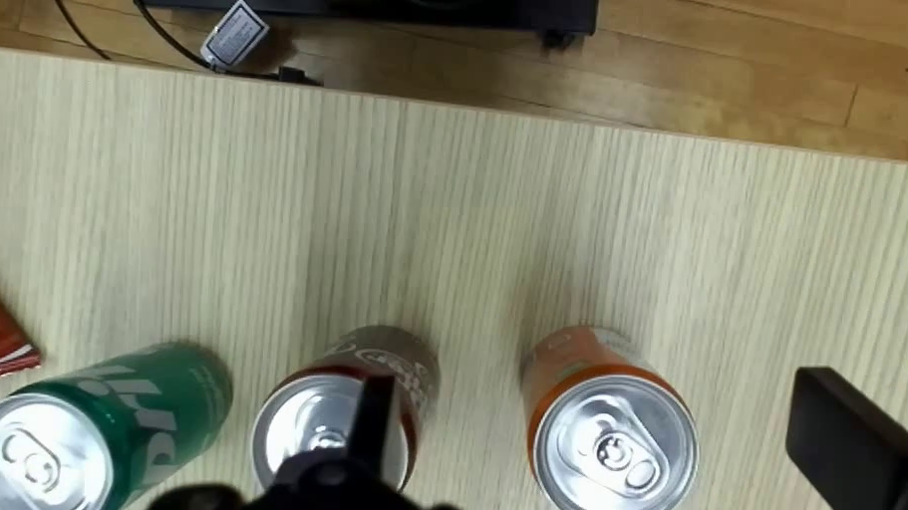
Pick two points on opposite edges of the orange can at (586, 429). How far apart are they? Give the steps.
Physical size: about 5.4 cm
Edges: (528, 435), (692, 419)
Size in pixels = sqrt((692 - 528)^2 + (435 - 419)^2) = 165 px
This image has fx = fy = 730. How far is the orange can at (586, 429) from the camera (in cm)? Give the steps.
Distance from the camera = focal length * physical size / size in pixels = 730 * 5.4 / 165 = 23.9 cm
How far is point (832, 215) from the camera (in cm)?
33.2
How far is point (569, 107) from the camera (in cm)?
103.7
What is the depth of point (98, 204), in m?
0.347
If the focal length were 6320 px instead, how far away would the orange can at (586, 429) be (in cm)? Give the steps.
Distance from the camera = focal length * physical size / size in pixels = 6320 * 5.4 / 165 = 206.8 cm
